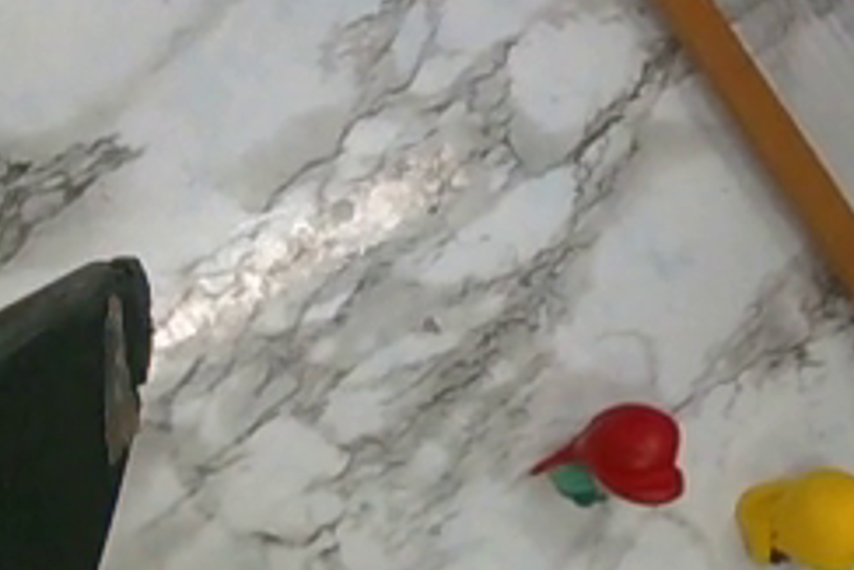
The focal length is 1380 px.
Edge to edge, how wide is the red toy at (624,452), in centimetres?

about 3 cm

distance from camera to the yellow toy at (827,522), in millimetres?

about 484 mm

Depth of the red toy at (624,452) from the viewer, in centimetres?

about 46 cm

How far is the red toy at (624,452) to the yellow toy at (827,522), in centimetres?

about 8 cm

